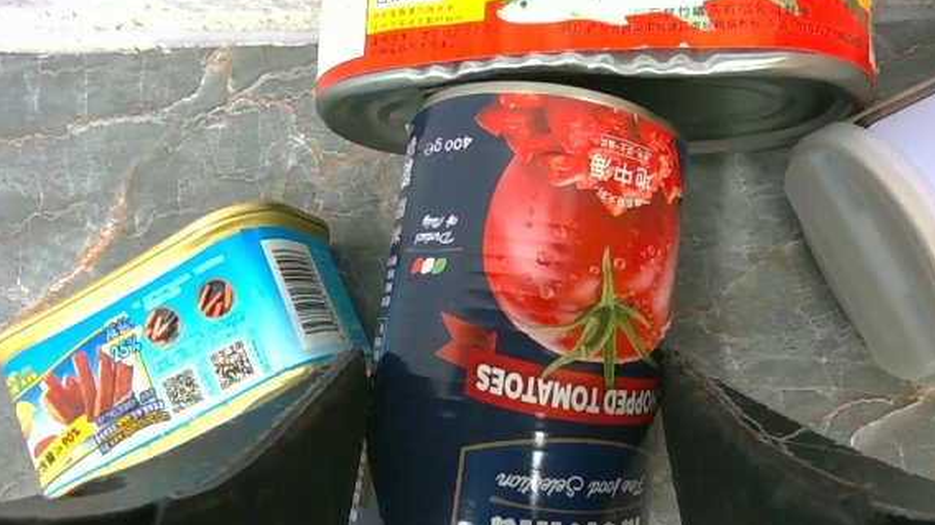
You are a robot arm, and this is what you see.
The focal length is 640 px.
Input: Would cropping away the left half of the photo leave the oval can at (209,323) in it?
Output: no
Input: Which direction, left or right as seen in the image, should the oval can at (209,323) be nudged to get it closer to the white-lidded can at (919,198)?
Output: right
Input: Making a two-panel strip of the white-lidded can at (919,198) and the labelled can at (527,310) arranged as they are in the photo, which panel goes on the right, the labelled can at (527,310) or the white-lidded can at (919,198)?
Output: the white-lidded can
